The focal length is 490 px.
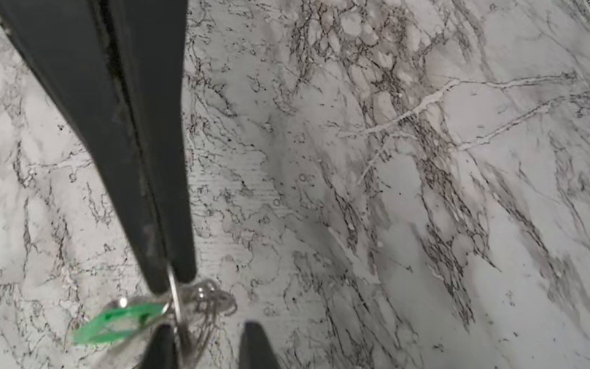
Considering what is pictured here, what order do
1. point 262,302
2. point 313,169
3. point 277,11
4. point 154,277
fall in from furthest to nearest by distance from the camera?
point 277,11, point 313,169, point 262,302, point 154,277

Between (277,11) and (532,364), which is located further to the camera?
(277,11)

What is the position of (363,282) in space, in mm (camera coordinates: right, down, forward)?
(44, 60, 380)

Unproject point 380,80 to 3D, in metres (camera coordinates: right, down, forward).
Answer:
(0.076, -0.093, 0.464)

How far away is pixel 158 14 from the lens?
85 millimetres

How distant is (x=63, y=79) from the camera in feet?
0.263

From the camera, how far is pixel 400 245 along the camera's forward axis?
0.403 metres

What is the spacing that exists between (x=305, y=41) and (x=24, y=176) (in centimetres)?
26.7

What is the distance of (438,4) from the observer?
0.541m

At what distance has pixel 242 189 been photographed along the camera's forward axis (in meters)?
0.371

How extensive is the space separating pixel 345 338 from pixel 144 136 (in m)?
0.292

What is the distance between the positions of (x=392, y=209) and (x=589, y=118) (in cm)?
26.4

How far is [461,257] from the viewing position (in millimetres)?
419

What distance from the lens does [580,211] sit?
485 millimetres

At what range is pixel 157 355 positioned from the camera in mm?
87

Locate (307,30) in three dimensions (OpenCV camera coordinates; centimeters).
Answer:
(1.1, -13.9, 45.9)

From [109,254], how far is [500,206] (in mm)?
319

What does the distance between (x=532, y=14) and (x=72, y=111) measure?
61.7 cm

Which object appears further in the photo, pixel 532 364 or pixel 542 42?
pixel 542 42

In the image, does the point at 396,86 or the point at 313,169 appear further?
the point at 396,86

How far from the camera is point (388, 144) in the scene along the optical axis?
438 mm

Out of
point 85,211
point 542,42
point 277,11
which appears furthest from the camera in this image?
point 542,42

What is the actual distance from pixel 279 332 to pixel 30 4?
29.4 centimetres
